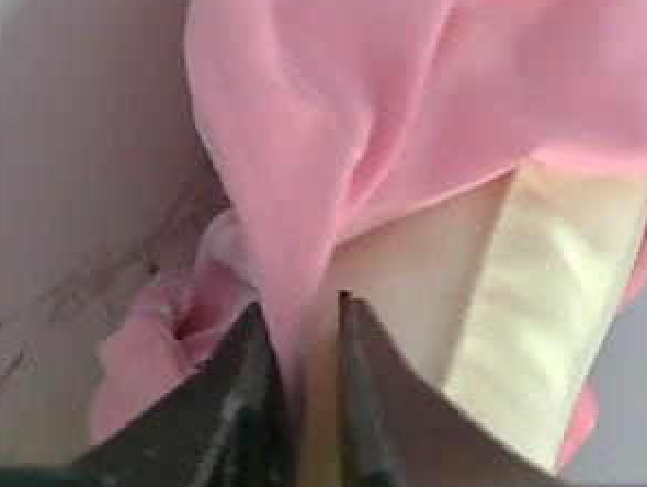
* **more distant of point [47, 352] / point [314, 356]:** point [47, 352]
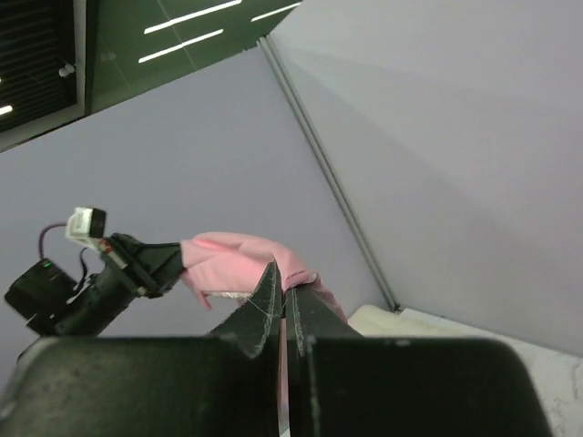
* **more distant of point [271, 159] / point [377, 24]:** point [271, 159]
